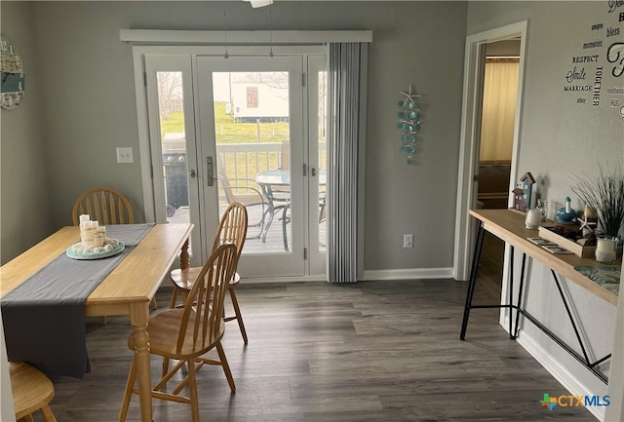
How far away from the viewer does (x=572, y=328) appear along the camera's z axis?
2.77m

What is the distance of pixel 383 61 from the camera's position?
4039mm

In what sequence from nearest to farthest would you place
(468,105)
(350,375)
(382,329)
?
(350,375) → (382,329) → (468,105)

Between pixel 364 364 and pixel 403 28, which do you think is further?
pixel 403 28

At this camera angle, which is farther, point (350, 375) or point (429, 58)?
point (429, 58)

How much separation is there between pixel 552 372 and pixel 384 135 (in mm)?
2145

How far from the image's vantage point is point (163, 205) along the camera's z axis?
416 centimetres

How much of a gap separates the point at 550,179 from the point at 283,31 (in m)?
2.21

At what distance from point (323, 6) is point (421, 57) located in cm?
88

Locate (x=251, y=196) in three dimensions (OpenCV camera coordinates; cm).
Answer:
(-51, -12, 422)

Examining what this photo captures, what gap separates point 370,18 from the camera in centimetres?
397

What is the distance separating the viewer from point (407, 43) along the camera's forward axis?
403 cm

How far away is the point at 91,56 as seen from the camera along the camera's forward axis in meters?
3.86

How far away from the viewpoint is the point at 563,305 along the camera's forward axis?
285 cm

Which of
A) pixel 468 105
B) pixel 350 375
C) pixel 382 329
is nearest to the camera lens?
pixel 350 375

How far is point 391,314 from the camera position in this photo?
146 inches

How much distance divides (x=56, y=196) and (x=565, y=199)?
367 centimetres

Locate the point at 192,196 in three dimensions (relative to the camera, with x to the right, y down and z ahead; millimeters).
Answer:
(-985, -121, 4160)

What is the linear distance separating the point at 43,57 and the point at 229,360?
8.80 ft

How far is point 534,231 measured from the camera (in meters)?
2.82

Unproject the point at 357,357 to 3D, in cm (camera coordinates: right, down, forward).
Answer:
(28, 90, 311)

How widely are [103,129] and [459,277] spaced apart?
320 centimetres

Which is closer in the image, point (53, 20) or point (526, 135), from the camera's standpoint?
point (526, 135)
